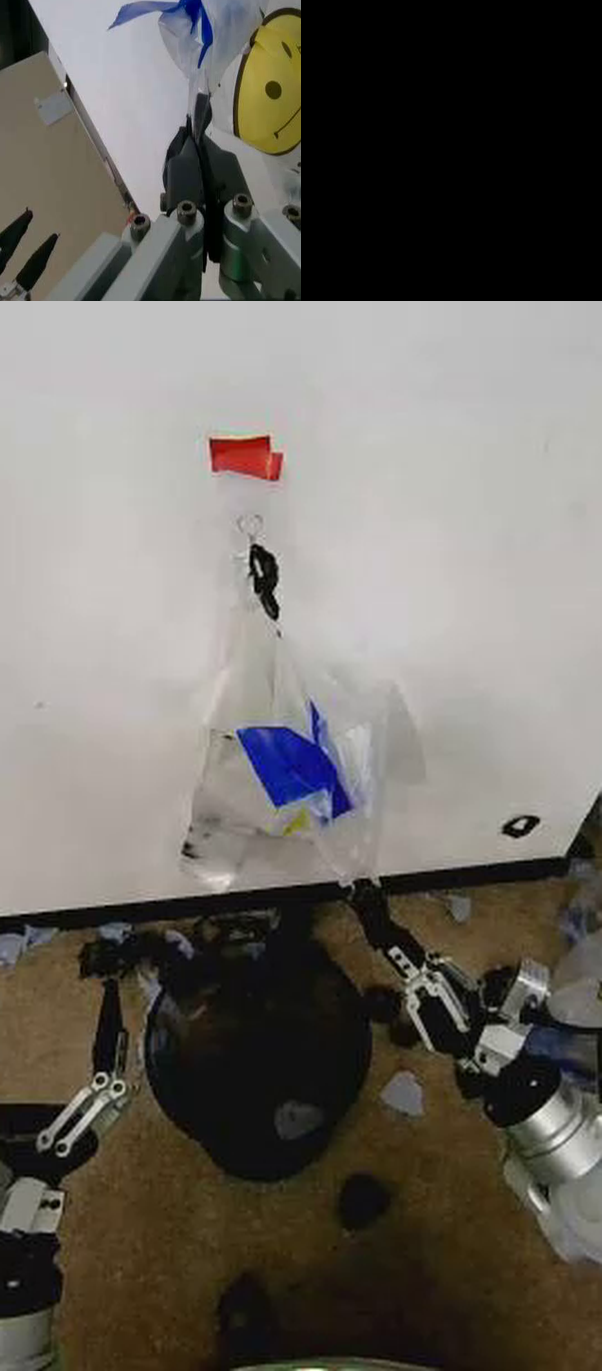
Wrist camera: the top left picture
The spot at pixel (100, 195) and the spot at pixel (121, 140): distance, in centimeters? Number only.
141.2
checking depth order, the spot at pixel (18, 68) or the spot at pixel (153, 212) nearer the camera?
spot at pixel (153, 212)
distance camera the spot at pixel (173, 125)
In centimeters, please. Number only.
63.7
